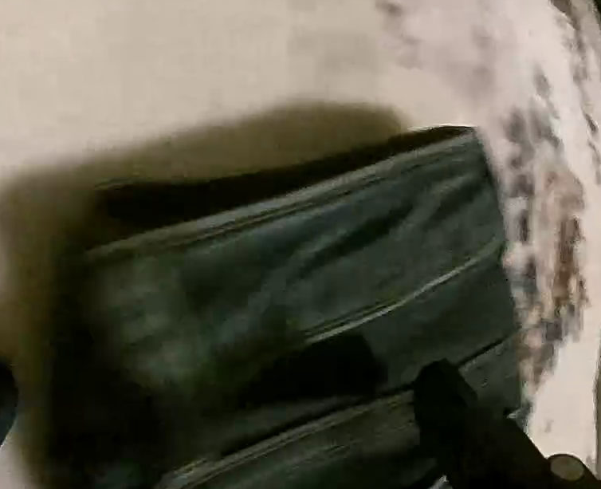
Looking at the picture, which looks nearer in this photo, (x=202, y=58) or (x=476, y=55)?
(x=202, y=58)

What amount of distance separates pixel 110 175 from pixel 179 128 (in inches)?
0.90

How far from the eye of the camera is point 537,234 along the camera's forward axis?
0.246 metres

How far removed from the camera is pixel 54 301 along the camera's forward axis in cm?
10.0

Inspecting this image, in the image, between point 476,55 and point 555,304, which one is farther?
point 555,304

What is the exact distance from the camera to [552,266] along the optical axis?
0.267 meters

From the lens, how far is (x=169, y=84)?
116mm

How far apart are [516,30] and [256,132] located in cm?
22.7

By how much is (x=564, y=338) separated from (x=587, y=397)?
120mm

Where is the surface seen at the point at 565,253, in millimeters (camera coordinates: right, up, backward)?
(180, -8, -294)

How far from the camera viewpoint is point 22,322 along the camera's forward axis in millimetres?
95

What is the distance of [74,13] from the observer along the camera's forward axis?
0.099 m

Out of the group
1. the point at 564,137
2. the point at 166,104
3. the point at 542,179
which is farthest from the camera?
the point at 564,137

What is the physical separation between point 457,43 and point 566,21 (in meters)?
0.385

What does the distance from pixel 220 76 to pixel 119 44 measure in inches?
1.20

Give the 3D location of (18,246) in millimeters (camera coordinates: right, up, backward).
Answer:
(-62, -1, -94)

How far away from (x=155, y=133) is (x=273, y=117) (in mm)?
39

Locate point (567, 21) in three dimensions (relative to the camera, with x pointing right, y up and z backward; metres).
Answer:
(0.322, 0.246, -0.462)

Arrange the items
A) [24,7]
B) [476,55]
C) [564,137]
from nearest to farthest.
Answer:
1. [24,7]
2. [476,55]
3. [564,137]

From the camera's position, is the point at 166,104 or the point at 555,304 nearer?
the point at 166,104

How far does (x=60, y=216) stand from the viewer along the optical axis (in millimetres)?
101

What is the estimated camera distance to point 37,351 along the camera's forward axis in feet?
0.317

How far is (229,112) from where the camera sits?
13.0 cm
